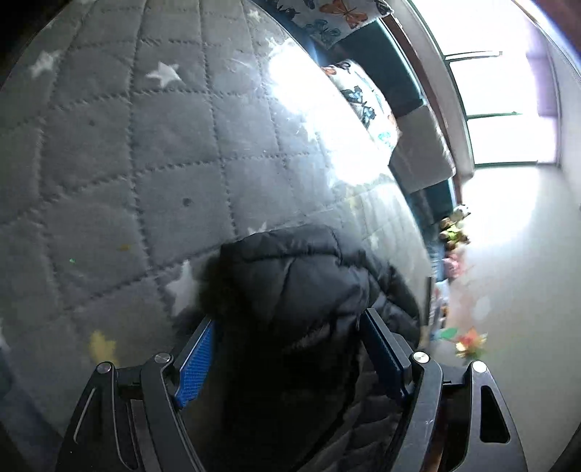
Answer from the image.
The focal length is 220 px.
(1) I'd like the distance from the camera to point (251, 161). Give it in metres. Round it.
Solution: 0.16 metres
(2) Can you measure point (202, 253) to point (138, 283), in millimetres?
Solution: 46 millimetres
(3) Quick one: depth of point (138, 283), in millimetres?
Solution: 110 millimetres
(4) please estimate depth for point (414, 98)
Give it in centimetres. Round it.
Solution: 102 centimetres
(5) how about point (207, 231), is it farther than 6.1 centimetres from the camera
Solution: yep
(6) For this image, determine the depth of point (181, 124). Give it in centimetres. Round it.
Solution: 12 centimetres
